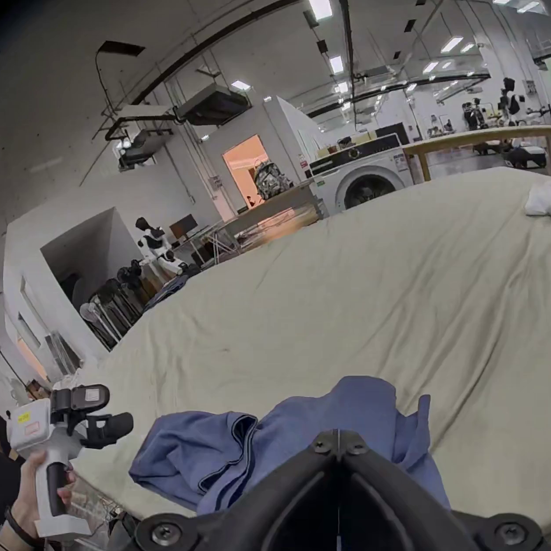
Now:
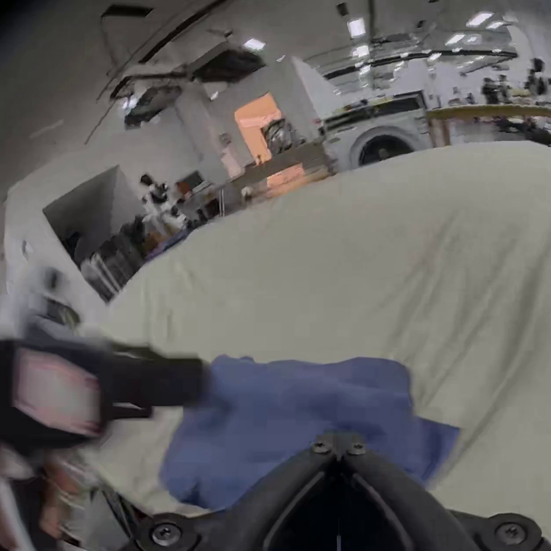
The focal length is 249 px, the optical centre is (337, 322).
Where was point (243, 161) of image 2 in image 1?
[234, 205]
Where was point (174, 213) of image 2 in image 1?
[170, 258]
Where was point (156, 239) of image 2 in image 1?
[153, 284]
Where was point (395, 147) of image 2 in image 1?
[378, 185]
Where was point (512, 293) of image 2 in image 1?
[475, 321]
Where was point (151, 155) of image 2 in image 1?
[146, 199]
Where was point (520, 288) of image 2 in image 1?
[483, 316]
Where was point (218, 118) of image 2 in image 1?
[209, 161]
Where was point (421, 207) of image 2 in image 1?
[399, 249]
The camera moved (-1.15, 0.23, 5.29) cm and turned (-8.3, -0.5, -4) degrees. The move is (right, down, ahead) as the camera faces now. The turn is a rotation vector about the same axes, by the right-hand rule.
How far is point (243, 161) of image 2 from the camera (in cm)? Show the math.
Match in image 1: (234, 205)
Lens distortion: too large to triangulate
Depth by eye ≈ 537.0 cm
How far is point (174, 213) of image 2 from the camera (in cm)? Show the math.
Match in image 1: (170, 258)
Lens distortion: too large to triangulate
Depth by eye ≈ 322.8 cm
